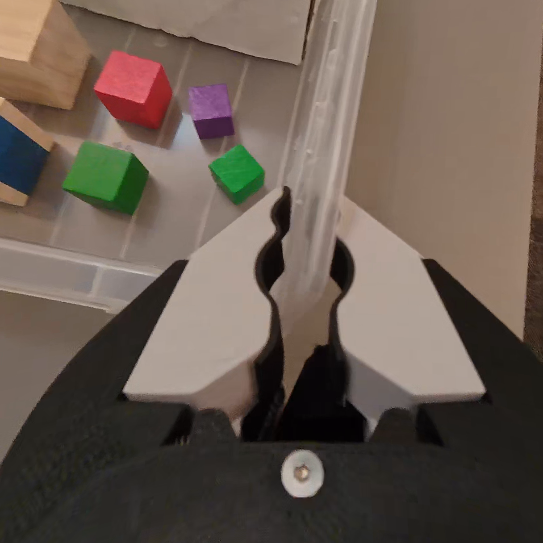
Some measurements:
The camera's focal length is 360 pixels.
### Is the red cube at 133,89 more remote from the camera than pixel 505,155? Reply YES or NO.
NO

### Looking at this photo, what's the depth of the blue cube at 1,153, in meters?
I'd say 0.169 m.

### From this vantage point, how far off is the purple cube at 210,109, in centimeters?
Roughly 18.3 cm.

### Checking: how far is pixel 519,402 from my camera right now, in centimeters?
Its depth is about 6.2 cm.

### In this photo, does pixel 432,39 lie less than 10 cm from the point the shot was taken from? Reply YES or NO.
NO

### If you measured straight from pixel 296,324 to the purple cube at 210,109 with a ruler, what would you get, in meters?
Best guess: 0.121 m.

